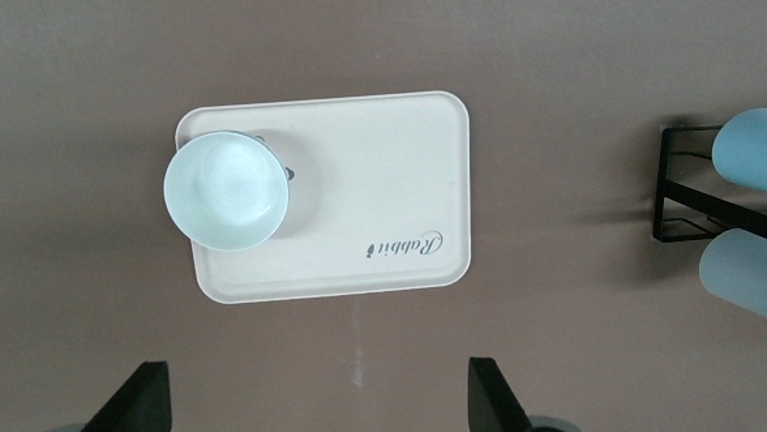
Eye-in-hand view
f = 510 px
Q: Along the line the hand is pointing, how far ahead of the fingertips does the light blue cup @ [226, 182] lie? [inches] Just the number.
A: 14.3
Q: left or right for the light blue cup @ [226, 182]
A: left
